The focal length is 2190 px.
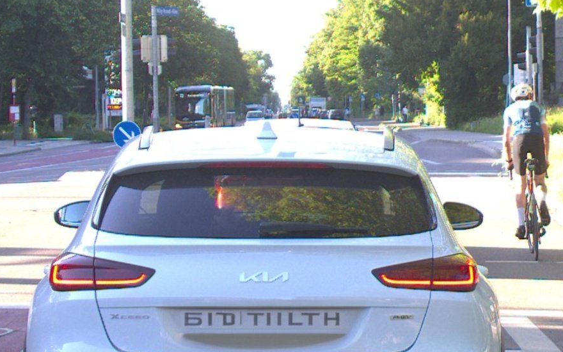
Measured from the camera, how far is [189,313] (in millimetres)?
7545

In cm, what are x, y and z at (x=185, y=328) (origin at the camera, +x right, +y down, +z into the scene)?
(-33, 52, 760)

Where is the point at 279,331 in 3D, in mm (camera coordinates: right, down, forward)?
(-7, 528, 7542)

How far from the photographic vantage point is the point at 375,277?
7591 mm

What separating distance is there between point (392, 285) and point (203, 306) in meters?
0.66

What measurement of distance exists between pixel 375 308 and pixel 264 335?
1.28ft

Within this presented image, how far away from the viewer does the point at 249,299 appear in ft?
24.8

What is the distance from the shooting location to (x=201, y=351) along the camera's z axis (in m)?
7.42

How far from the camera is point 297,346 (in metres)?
7.54

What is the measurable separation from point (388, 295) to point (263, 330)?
447mm

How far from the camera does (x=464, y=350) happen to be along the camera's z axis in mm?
7671

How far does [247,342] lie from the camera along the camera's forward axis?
754 cm

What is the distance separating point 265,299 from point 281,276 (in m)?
0.10

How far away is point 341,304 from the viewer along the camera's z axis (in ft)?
24.8

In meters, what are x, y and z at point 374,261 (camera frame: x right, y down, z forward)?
(0.32, 0.30, 7.63)

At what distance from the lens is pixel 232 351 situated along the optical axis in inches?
296

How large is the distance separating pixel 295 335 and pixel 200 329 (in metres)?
0.33

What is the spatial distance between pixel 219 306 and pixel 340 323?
42cm
